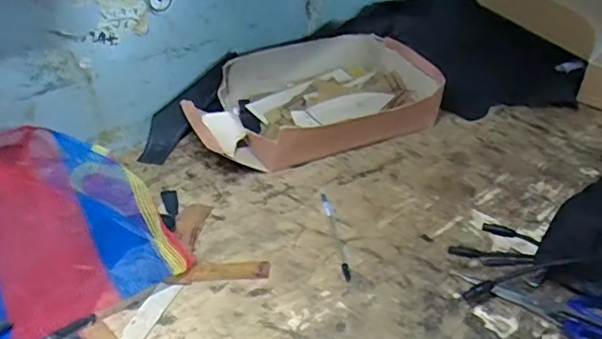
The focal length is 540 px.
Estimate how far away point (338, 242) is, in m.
0.618
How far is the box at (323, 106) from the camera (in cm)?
78.3
